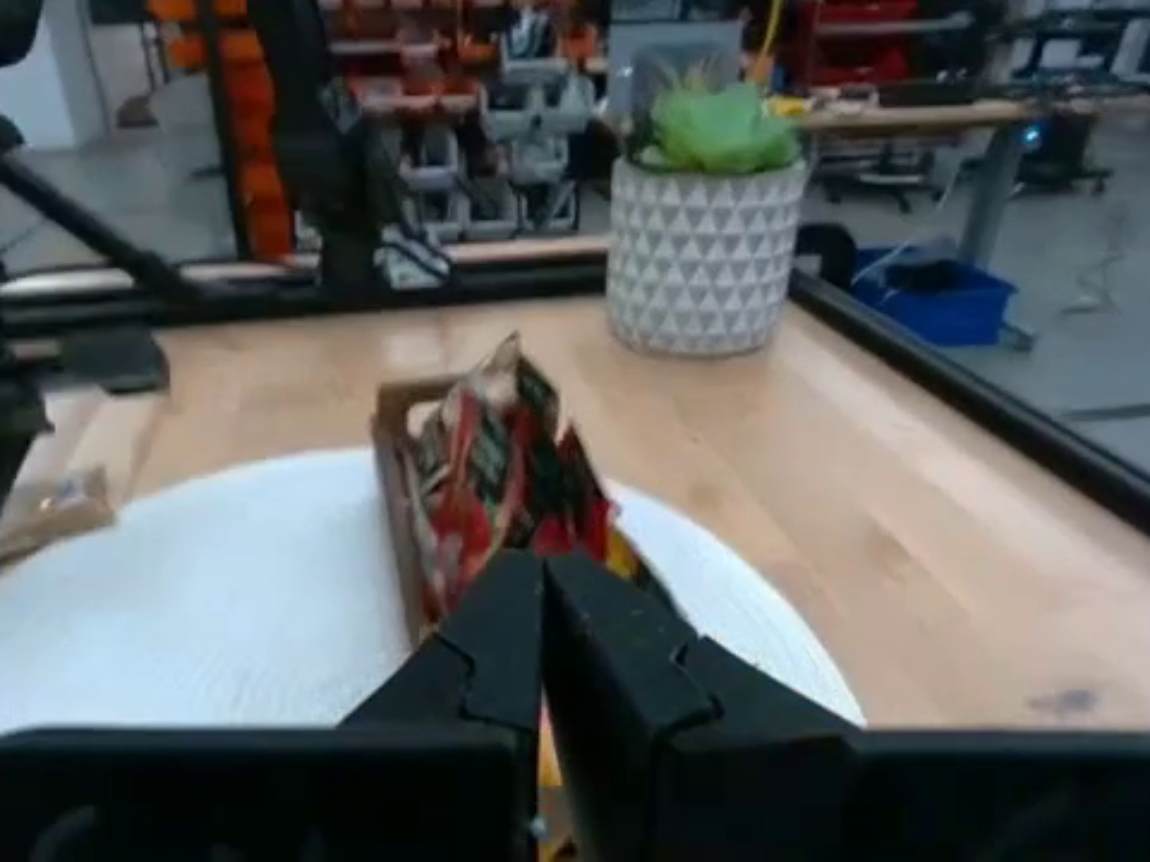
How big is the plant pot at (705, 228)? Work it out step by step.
Physical size ≈ 12.8 cm
Edges: (608, 251), (792, 260)
Size in the image = √((792 - 608)² + (260 - 251)²) = 184 px
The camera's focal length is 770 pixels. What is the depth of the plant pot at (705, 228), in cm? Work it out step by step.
Depth = focal length × physical size / size in the image = 770 × 12.8 / 184 = 53.6 cm
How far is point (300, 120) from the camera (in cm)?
57.5
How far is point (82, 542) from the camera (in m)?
0.38
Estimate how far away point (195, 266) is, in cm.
74.6
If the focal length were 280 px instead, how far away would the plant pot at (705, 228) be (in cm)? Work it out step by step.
Depth = focal length × physical size / size in the image = 280 × 12.8 / 184 = 19.5 cm
